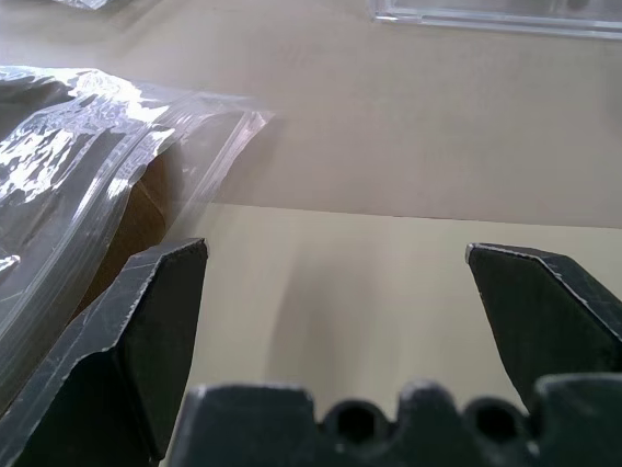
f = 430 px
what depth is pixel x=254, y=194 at 15.5 cm, roughly.
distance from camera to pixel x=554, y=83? Close to 18.3 cm.
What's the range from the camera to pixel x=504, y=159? I'd say 15.8 cm.
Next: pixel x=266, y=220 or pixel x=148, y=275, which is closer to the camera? Looks like pixel x=148, y=275.
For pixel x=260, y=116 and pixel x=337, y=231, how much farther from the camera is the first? 3.8 cm behind.
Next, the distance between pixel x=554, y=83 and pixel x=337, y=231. I'd say 12.2 cm.
